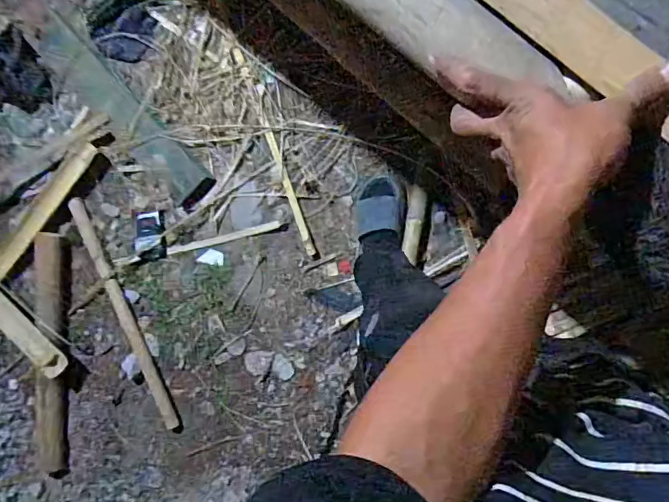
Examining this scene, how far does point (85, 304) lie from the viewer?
139.6 centimetres

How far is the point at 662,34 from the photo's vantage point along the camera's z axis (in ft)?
1.183

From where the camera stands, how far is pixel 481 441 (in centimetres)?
26.6

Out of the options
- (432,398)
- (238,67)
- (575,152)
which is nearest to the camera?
(432,398)

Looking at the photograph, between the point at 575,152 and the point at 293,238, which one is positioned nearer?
the point at 575,152

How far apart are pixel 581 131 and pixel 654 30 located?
0.396 ft

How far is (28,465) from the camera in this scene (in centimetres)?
142.1

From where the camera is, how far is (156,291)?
4.439ft

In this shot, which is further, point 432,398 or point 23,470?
point 23,470

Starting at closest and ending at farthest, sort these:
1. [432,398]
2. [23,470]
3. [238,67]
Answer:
1. [432,398]
2. [238,67]
3. [23,470]

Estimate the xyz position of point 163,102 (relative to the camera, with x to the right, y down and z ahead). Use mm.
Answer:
(-460, -400, 1339)

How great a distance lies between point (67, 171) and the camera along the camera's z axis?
4.495 ft

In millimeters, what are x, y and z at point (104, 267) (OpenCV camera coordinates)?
(-630, 46, 1366)

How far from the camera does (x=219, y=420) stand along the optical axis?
4.314 feet

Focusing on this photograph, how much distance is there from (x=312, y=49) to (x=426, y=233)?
54.5cm

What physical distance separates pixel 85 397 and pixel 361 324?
817 millimetres

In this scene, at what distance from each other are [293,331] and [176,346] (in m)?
0.321

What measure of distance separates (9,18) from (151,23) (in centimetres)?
48.2

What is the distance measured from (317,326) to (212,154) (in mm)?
529

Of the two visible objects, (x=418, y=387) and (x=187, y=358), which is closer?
(x=418, y=387)

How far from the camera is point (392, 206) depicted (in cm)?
122.7

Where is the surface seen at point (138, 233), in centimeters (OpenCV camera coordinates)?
(-54.2, -4.9, 137.2)

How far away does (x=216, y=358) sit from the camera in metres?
1.327
